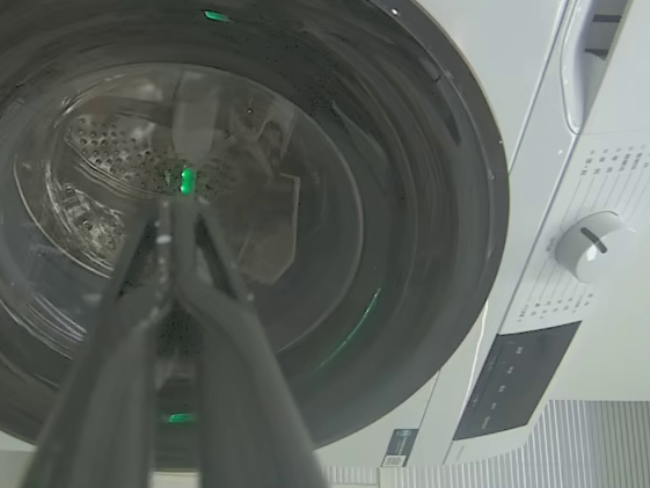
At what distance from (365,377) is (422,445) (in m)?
0.21

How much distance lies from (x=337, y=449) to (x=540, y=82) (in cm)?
42.6

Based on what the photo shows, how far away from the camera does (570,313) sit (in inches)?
23.95

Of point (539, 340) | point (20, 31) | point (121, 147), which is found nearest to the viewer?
point (20, 31)

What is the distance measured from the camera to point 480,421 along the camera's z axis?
0.69 metres

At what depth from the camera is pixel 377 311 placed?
491 millimetres

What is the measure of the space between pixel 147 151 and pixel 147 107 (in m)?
0.05

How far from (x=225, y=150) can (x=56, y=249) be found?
0.19 meters

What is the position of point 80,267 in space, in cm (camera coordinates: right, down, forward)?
(-22.9, 2.4, 51.3)

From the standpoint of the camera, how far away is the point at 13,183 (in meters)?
0.42

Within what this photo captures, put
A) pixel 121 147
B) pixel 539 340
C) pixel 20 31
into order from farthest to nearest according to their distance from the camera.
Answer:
pixel 539 340
pixel 121 147
pixel 20 31

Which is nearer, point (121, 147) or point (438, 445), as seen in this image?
point (121, 147)

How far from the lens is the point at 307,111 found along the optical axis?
397mm

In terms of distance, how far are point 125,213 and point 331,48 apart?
24.4 centimetres

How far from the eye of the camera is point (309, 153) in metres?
0.43

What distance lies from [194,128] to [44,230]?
0.555 feet

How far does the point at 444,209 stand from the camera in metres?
0.44

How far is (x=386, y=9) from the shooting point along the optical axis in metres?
0.35

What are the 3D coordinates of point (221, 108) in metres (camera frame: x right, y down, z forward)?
(-0.077, -0.104, 0.424)

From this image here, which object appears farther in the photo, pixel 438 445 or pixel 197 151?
pixel 438 445

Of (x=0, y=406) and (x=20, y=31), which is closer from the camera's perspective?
(x=20, y=31)

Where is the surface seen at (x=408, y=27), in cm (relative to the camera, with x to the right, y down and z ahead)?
(5.1, -13.4, 36.0)

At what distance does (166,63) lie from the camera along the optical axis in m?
0.36
